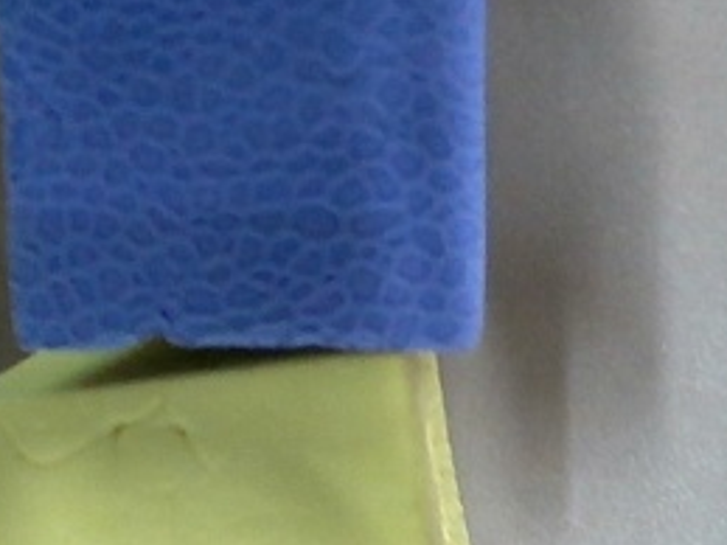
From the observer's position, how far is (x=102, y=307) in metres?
0.139

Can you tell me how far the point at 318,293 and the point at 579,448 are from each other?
0.080 m

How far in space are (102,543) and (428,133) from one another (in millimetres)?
67

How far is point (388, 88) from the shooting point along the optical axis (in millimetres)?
133

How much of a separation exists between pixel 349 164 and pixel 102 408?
44mm

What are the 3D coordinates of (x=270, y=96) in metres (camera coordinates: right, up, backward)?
(-0.011, 0.021, -0.134)

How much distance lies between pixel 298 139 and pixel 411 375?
0.109 feet

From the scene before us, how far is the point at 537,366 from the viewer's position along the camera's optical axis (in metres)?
0.195

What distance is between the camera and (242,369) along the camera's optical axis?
0.452 feet

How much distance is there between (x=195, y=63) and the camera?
13.5 cm

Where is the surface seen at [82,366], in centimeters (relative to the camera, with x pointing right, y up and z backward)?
(-3.7, -1.3, -14.6)

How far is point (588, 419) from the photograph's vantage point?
0.195 meters

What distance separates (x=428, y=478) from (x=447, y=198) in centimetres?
3.6

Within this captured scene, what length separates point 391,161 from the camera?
0.134m

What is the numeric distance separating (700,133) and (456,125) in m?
0.072

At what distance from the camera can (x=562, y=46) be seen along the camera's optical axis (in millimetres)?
187

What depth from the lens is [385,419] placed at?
13.6 centimetres

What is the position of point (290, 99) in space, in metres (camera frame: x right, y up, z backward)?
(-0.009, 0.021, -0.134)
